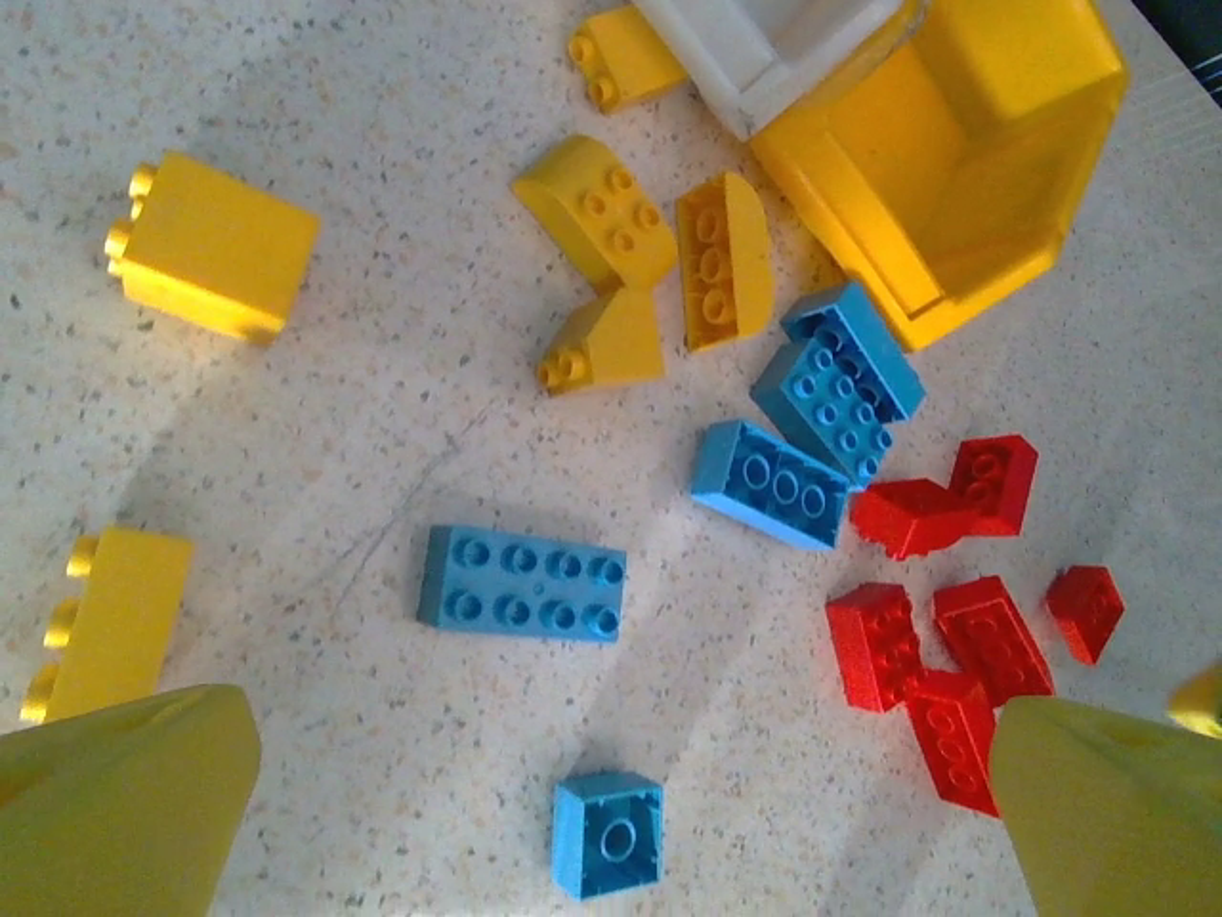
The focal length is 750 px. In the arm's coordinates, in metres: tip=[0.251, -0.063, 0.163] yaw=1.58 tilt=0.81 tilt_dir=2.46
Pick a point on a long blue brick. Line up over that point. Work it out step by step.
Long blue brick: at (520, 583)
Going straight down, the gripper lands at: (338, 623)
Error right in the image ≈ 0.050 m
Error up in the image ≈ 0.012 m
Image right, in the arm's axes = (cos(yaw), sin(yaw)) = (cos(1.58), sin(1.58)) = (-0.009, 1.000)
Image up, in the arm's axes = (-sin(yaw), cos(yaw)) = (-1.000, -0.009)
Move = error right × image right + error up × image up = 0.050 × (-0.009, 1.000) + 0.012 × (-1.000, -0.009) = (-0.012, 0.050) m
Target = tip + move = (0.251, -0.063) + (-0.012, 0.050) = (0.239, -0.013) m
Length of the move = √((-0.012)² + 0.050²) = 0.051 m
Already lined up (within 0.02 m)? 0.051 ≥ 0.02, so no
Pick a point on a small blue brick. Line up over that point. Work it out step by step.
Small blue brick: at (608, 833)
Going straight down, the gripper lands at: (338, 623)
Error right in the image ≈ 0.083 m
Error up in the image ≈ -0.071 m
Image right, in the arm's axes = (cos(yaw), sin(yaw)) = (cos(1.58), sin(1.58)) = (-0.009, 1.000)
Image up, in the arm's axes = (-sin(yaw), cos(yaw)) = (-1.000, -0.009)
Move = error right × image right + error up × image up = 0.083 × (-0.009, 1.000) + (-0.071) × (-1.000, -0.009) = (0.070, 0.084) m
Target = tip + move = (0.251, -0.063) + (0.070, 0.084) = (0.321, 0.021) m
Length of the move = √(0.070² + 0.084²) = 0.109 m
Already lined up (within 0.02 m)? 0.109 ≥ 0.02, so no
